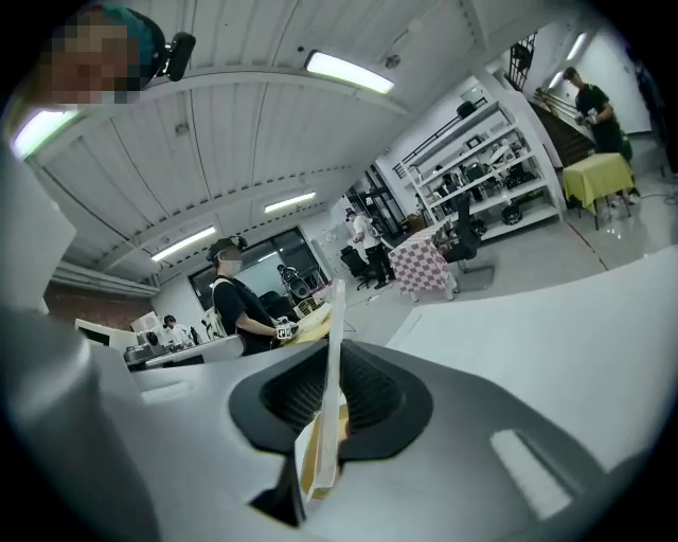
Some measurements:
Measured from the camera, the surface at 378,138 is 2.96 meters away.
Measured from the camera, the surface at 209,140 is 1.23 meters away.
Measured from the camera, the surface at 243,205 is 2.91 meters away.
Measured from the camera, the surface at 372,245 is 3.25 meters away.
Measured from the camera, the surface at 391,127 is 2.73 meters away.
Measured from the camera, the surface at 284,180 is 2.88 meters away.
